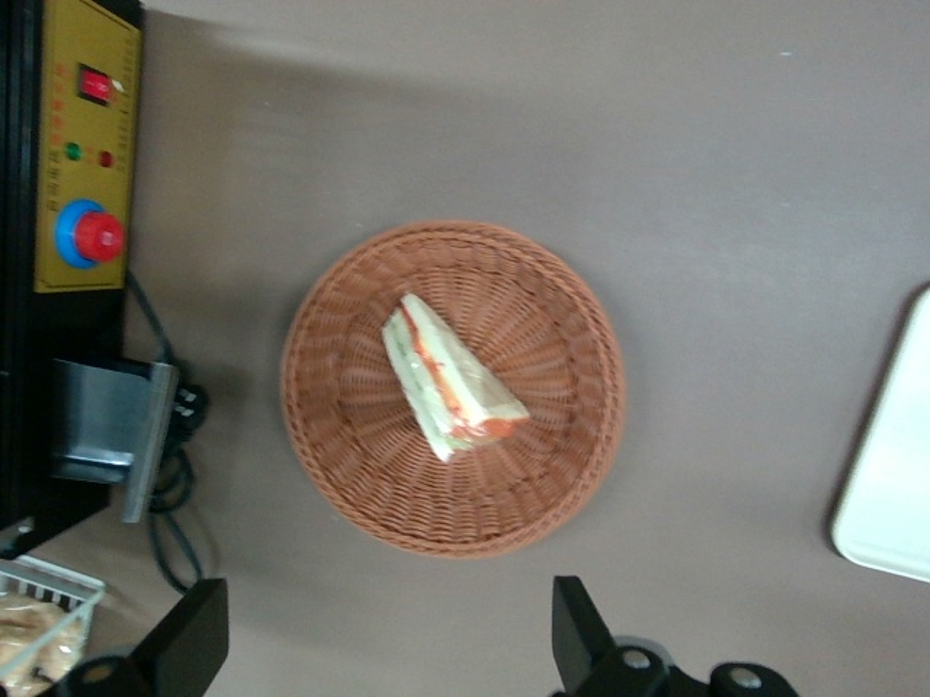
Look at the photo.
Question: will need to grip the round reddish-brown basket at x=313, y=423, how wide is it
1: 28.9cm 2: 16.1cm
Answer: 1

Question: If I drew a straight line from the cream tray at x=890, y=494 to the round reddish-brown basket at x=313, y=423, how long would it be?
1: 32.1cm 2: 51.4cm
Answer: 2

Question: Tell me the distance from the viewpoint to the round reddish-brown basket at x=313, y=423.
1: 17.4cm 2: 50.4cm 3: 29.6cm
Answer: 2

